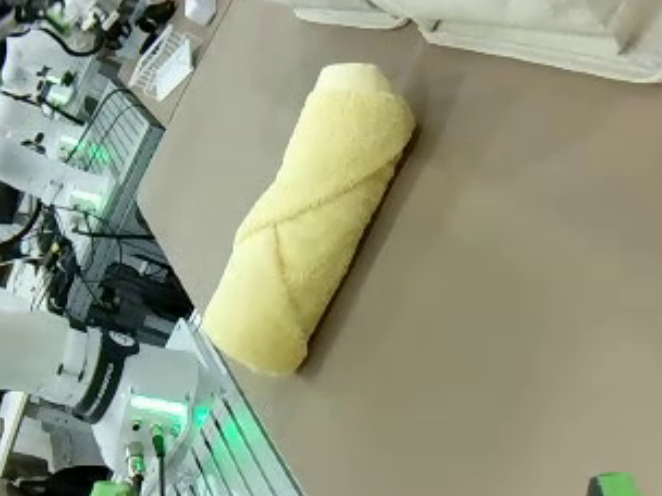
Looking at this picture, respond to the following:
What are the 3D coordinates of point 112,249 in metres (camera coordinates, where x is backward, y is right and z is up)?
(-2.057, -0.582, 0.001)

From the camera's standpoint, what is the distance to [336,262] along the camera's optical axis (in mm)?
545

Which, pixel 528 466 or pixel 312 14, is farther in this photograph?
pixel 312 14

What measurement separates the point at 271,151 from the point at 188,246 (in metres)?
0.166

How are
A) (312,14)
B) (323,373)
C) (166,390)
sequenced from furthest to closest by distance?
(166,390) > (312,14) > (323,373)

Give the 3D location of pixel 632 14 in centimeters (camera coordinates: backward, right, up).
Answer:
(-35.5, 14.5, 11.6)

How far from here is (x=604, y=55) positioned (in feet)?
1.304

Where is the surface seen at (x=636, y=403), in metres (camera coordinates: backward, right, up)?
(-0.321, 0.132, -0.067)

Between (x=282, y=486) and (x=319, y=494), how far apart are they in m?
0.331

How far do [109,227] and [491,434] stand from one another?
1768 mm

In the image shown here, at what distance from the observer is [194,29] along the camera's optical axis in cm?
207.5

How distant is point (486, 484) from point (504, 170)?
185 millimetres

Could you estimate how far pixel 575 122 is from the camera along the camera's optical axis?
0.422 meters

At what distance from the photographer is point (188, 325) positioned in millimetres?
1137

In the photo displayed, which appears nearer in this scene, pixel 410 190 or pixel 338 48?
pixel 410 190

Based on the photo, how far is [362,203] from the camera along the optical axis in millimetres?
539

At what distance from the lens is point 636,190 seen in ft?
1.205

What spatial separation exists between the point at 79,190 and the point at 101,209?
8.2 cm

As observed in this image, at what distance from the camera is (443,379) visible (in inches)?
17.07

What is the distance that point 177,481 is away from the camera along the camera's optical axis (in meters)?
1.004

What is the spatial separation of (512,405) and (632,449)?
0.079 metres

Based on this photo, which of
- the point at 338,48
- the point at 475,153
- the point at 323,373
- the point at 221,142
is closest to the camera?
the point at 475,153

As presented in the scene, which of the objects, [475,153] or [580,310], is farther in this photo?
[475,153]
